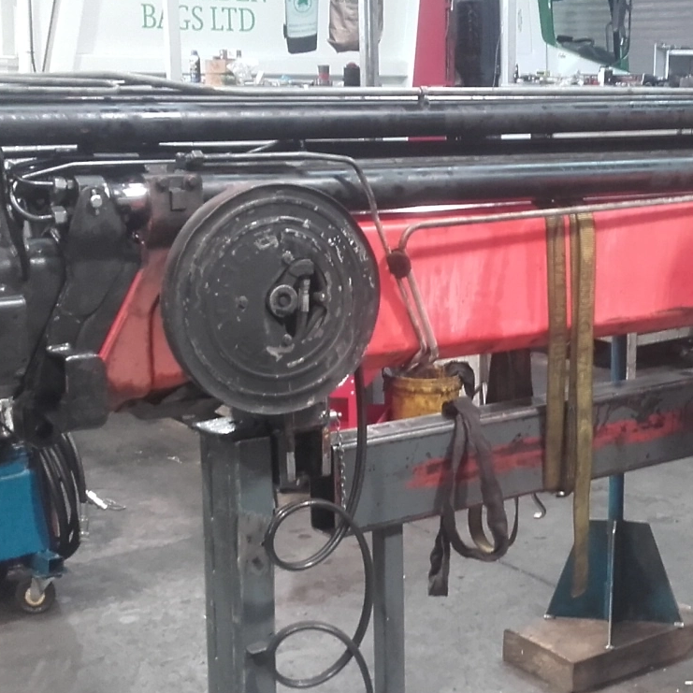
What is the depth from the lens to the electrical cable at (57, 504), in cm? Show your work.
Edge pixels: (51, 438), (75, 552)
True size across the view ≈ 34.9 cm
Size in pixels = √((75 - 51)² + (552 - 438)²) = 116 px
Focal length ≈ 1340 px
Depth = focal length × true size / size in pixels = 1340 × 34.9 / 116 = 403.2 cm
